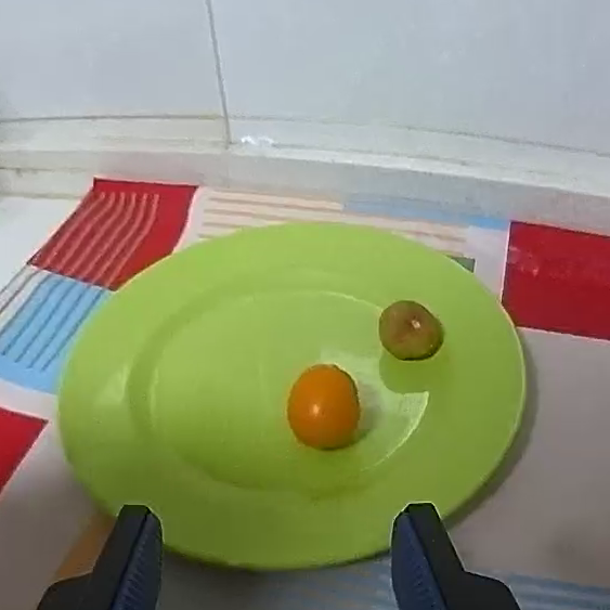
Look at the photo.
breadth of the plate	212 mm
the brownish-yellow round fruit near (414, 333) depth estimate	309 mm
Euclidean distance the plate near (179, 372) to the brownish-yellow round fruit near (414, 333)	116 mm
